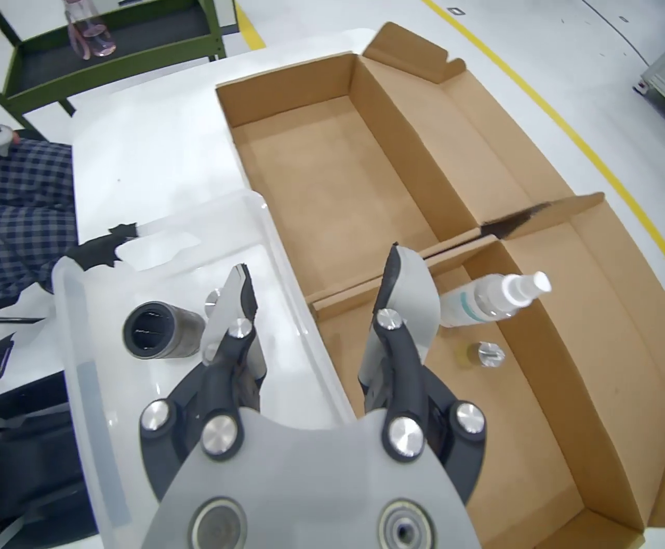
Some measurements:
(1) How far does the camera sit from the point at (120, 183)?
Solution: 35.2 cm
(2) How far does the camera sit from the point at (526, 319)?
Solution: 25.3 cm
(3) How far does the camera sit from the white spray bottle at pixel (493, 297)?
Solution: 19.5 cm
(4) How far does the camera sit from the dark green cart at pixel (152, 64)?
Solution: 68.8 cm
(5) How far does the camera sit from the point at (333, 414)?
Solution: 26.4 cm
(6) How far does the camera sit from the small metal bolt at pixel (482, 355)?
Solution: 23.4 cm
